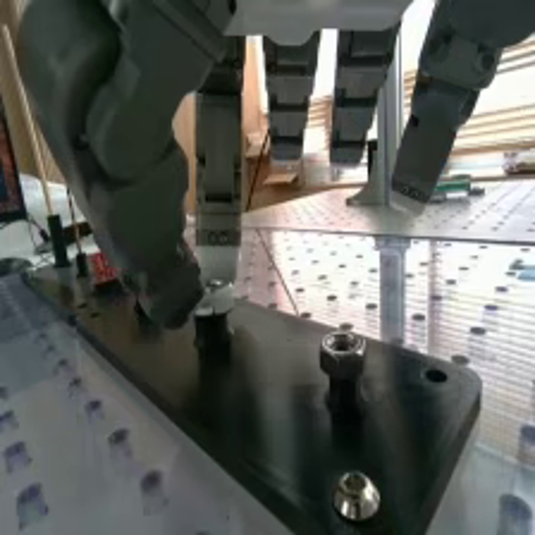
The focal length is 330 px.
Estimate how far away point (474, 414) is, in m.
0.09
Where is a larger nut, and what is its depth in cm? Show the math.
Position in the image: (342, 354)
Endpoints: (321, 355), (364, 355)
Apparent size = 364 − 321 = 43 px
Actual size ≈ 1.2 cm
Depth = focal length × actual size ÷ apparent size = 330 × 1.2 ÷ 43 = 9.2 cm
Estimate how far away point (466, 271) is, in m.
0.20
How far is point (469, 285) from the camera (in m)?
0.18
